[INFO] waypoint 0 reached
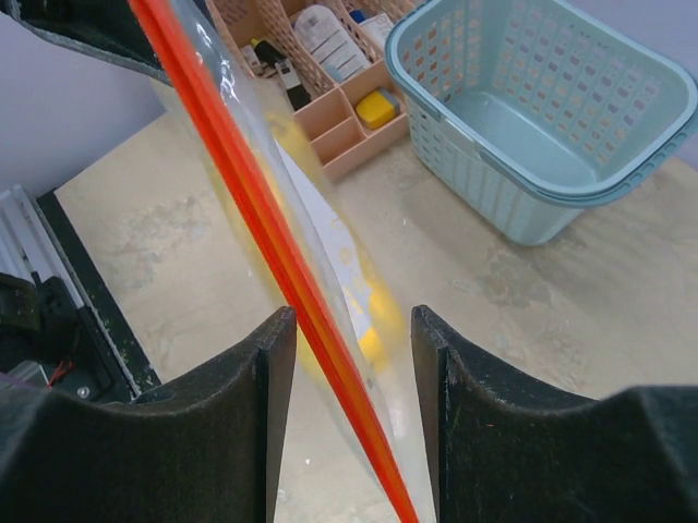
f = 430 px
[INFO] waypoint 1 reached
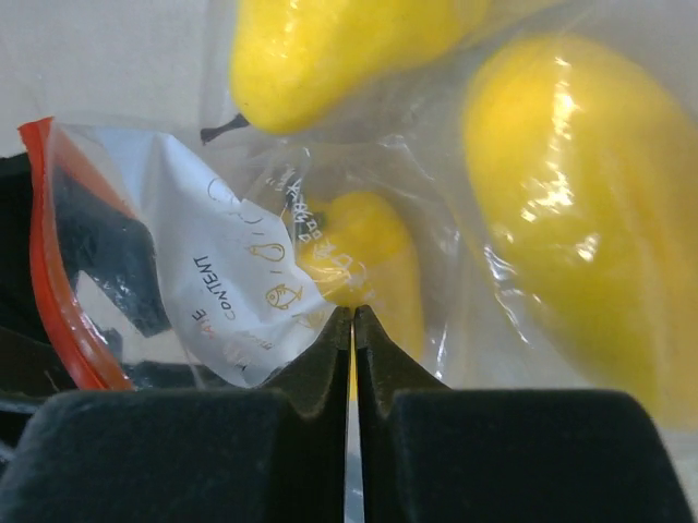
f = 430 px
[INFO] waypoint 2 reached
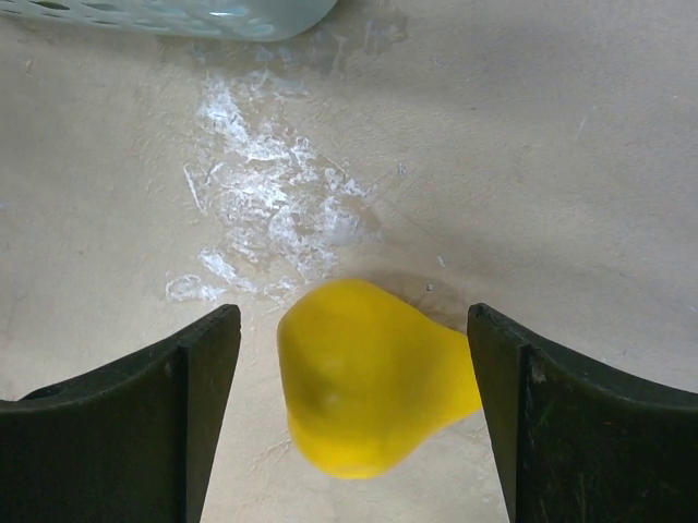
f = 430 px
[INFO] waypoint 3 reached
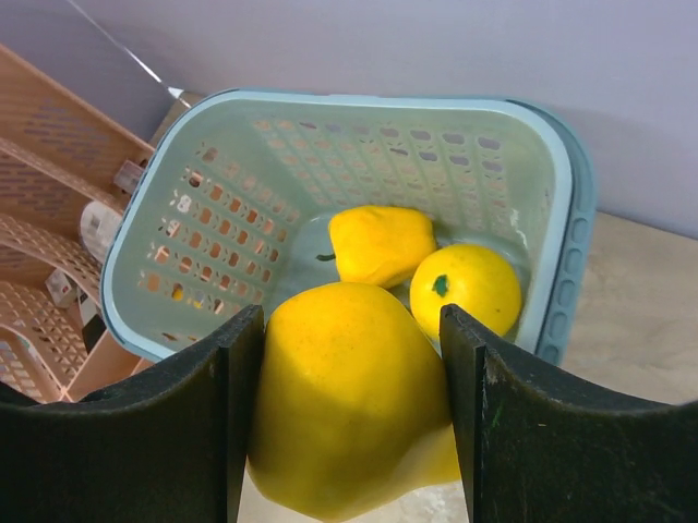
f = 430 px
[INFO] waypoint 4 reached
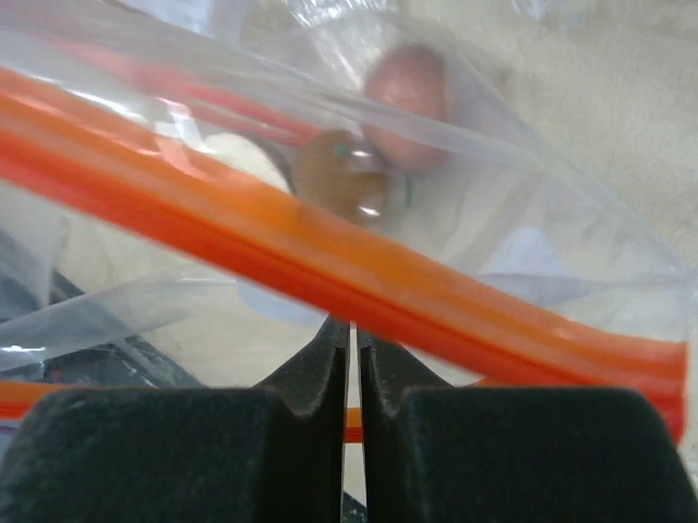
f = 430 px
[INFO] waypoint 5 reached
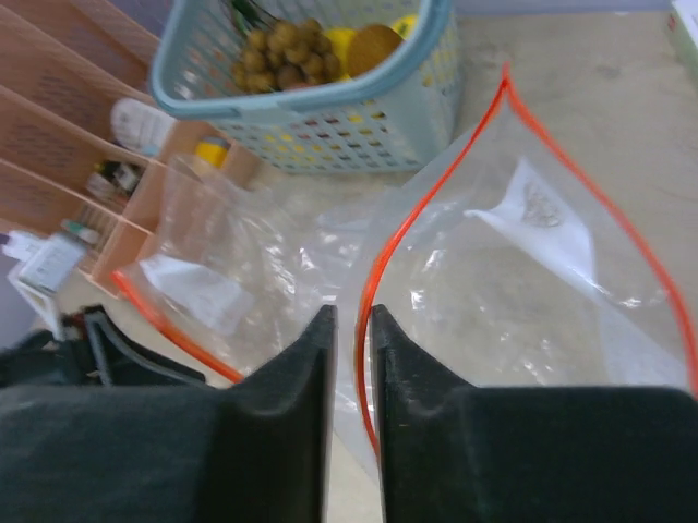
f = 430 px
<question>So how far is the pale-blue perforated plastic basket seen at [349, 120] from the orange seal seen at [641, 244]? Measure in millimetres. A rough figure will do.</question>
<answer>266 mm</answer>
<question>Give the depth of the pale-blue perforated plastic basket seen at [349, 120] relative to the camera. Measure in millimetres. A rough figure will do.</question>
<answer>368 mm</answer>
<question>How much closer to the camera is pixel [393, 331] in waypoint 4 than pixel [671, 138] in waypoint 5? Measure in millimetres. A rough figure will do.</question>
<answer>235 mm</answer>
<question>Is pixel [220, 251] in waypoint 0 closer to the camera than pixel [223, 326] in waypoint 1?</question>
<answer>no</answer>
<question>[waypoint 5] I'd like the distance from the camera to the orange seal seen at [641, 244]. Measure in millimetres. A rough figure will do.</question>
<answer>350 mm</answer>
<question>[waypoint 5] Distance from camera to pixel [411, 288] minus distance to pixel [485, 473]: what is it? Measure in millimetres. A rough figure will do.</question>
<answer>399 mm</answer>
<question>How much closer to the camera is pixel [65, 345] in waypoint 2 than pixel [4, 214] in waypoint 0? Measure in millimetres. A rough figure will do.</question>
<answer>439 mm</answer>
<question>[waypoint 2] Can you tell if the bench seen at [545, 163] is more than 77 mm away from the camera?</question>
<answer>yes</answer>
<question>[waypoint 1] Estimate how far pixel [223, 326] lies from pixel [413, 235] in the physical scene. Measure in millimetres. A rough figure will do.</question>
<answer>88 mm</answer>
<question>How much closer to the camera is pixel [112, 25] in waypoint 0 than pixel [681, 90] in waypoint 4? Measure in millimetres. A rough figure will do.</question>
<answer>62 mm</answer>
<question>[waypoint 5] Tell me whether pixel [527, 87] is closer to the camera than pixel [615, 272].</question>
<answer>no</answer>
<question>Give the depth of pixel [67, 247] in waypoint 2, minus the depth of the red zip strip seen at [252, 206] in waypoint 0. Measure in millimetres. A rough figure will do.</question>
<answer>94 mm</answer>
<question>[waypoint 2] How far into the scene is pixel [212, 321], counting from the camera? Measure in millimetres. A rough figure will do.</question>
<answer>125 mm</answer>
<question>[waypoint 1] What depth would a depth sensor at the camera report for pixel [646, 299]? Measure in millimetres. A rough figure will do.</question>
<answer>122 mm</answer>
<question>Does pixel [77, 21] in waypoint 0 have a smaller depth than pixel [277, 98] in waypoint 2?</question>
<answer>yes</answer>
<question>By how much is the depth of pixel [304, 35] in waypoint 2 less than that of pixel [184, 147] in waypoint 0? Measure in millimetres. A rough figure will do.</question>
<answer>493 mm</answer>
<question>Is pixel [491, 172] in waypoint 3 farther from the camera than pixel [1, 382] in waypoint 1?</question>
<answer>yes</answer>
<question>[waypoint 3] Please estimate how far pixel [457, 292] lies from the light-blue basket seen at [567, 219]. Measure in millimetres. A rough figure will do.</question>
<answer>113 mm</answer>
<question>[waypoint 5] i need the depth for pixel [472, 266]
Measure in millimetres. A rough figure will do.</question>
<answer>410 mm</answer>
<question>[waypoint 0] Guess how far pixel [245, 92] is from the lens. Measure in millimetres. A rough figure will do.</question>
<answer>143 mm</answer>
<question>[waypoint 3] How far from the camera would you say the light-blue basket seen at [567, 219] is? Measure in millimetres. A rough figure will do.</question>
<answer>191 mm</answer>
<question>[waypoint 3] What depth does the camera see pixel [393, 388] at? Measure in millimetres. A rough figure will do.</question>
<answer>115 mm</answer>
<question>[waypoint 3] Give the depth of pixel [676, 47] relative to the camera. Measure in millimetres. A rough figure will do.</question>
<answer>204 mm</answer>
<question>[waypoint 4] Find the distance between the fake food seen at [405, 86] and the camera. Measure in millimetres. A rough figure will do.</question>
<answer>261 mm</answer>
